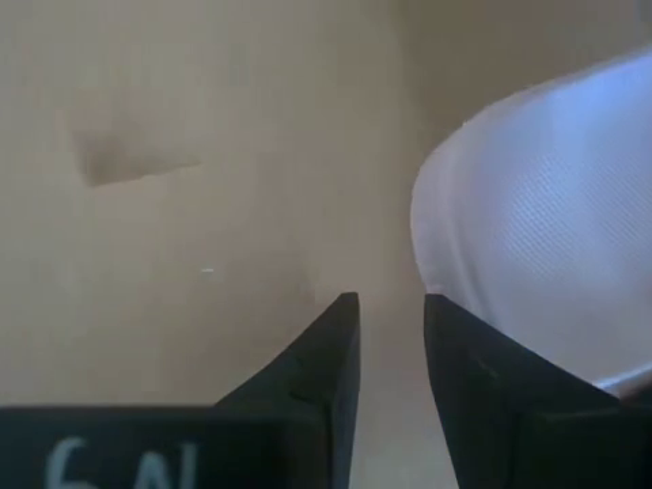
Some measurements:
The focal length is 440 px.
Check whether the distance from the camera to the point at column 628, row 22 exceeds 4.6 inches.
Yes
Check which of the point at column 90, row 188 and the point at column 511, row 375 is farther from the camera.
The point at column 90, row 188
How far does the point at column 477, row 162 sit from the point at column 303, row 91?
2.2 inches
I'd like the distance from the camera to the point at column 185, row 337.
4.7 inches
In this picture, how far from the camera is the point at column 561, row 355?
4.9 inches
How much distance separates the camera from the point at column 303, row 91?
5.2 inches
